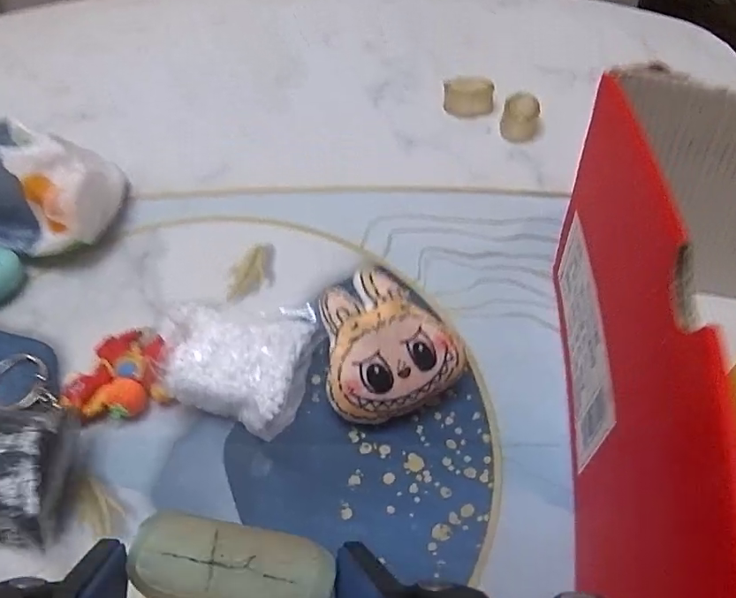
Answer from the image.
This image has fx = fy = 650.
the spot at pixel (246, 437) or the spot at pixel (606, 525) nearer to camera
Return JSON. -> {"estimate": "spot at pixel (606, 525)"}
the spot at pixel (536, 92) or the spot at pixel (578, 278) nearer to camera
Return JSON. -> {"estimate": "spot at pixel (578, 278)"}
What's the distance between the spot at pixel (195, 531) and the spot at pixel (578, 278) in inches? Return JSON. -> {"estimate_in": 7.4}
Does the spot at pixel (528, 399) or the spot at pixel (195, 531) sit farther from the camera? Return JSON. -> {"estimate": "spot at pixel (528, 399)"}
Tell me the distance from the viewpoint to the spot at pixel (117, 167). [inches] Return JSON. -> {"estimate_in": 12.5}
Estimate the true distance between the spot at pixel (606, 525) and the spot at pixel (528, 399). [inches] Return JSON. -> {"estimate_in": 2.9}
